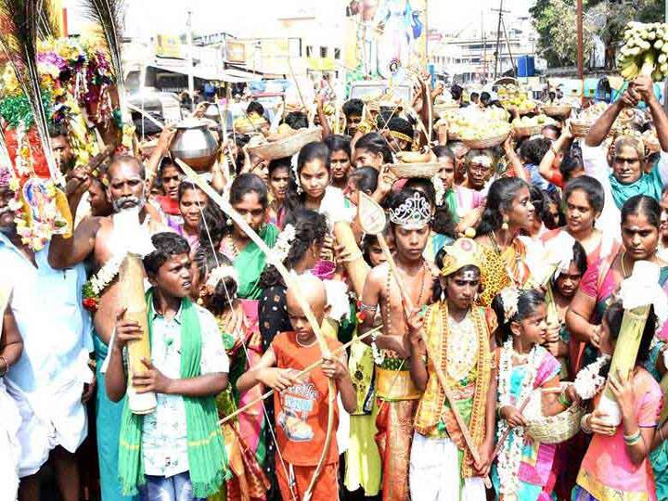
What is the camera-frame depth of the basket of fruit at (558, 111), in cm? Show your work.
Opposite edges: (542, 110), (571, 111)
True size across the line of sight ≈ 36.1 cm
Size in pixels = sqrt((571 - 542)^2 + (111 - 110)^2) = 29 px
Focal length ≈ 820 px
Distance = focal length * true size / size in pixels = 820 * 36.1 / 29 = 1020.8 cm
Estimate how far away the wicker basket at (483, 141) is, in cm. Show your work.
Opposite edges: (461, 141), (511, 134)
True size across the line of sight ≈ 39.4 cm
Size in pixels = sqrt((511 - 461)^2 + (141 - 134)^2) = 50 px
Distance = focal length * true size / size in pixels = 820 * 39.4 / 50 = 646.2 cm
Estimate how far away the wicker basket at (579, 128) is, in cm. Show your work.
Opposite edges: (570, 124), (591, 124)
True size across the line of sight ≈ 16.8 cm
Size in pixels = 591 - 570 = 21 px
Distance = focal length * true size / size in pixels = 820 * 16.8 / 21 = 656.0 cm
